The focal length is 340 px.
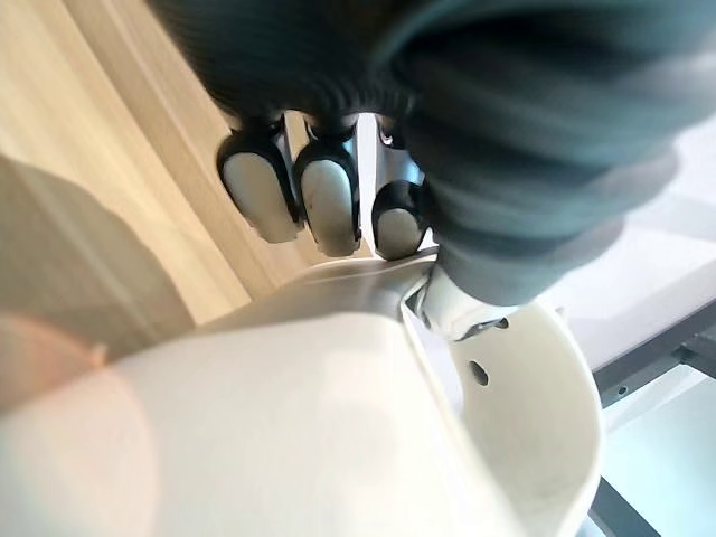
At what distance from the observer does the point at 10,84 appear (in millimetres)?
82

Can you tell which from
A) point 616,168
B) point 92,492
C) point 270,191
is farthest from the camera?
point 270,191

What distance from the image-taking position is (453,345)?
127 mm

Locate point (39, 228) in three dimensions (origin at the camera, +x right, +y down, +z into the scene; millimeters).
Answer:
(-78, -11, 79)

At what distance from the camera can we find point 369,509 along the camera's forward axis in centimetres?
6.4

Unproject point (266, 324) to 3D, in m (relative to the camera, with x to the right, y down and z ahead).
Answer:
(-0.028, 0.013, 0.094)

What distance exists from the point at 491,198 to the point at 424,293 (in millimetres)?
46

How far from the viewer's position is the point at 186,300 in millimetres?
119

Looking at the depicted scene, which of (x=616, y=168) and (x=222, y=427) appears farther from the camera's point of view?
(x=222, y=427)

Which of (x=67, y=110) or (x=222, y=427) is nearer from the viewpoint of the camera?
(x=222, y=427)

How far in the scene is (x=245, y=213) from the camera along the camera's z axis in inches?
3.86

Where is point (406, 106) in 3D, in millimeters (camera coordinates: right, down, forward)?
(7, -32, 63)

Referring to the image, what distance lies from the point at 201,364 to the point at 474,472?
7.6cm

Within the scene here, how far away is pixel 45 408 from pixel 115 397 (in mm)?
17

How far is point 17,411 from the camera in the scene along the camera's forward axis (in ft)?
0.245

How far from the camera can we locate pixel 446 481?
0.250 ft

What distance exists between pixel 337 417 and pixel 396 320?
2.9 centimetres

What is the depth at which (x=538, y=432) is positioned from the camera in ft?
0.345

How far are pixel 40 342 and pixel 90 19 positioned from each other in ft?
0.368

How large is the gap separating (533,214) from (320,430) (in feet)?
0.192

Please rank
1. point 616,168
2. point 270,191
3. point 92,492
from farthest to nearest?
point 270,191, point 92,492, point 616,168

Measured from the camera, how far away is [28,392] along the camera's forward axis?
74 mm

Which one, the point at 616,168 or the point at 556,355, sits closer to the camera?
the point at 616,168
